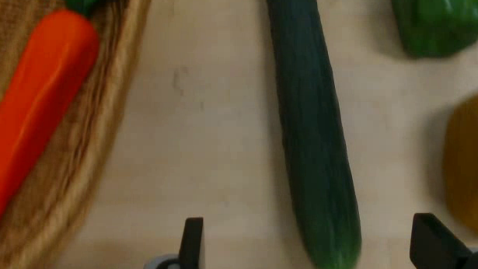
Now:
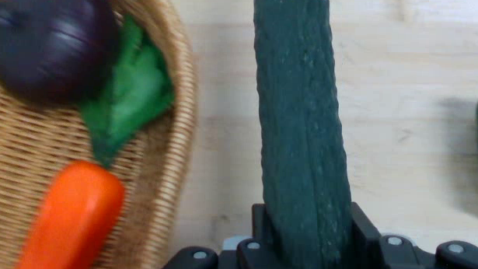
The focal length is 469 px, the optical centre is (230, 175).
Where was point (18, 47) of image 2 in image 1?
out of view
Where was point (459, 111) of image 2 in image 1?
out of view
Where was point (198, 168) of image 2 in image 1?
[162, 33]
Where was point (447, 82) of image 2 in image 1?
out of view
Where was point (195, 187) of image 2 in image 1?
[160, 49]
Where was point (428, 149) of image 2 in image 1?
[353, 12]
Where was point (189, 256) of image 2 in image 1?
on the gripper
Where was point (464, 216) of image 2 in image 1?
[381, 60]
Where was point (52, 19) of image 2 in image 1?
out of view
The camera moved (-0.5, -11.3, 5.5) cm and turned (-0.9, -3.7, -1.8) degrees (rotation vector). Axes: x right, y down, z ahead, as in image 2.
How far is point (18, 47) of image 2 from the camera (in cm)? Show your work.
Same point in image 1: out of view, so can't triangulate
Estimated depth ≈ 27.4 cm
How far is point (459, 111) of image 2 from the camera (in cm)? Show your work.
Same point in image 1: out of view, so can't triangulate
Estimated depth ≈ 31.2 cm
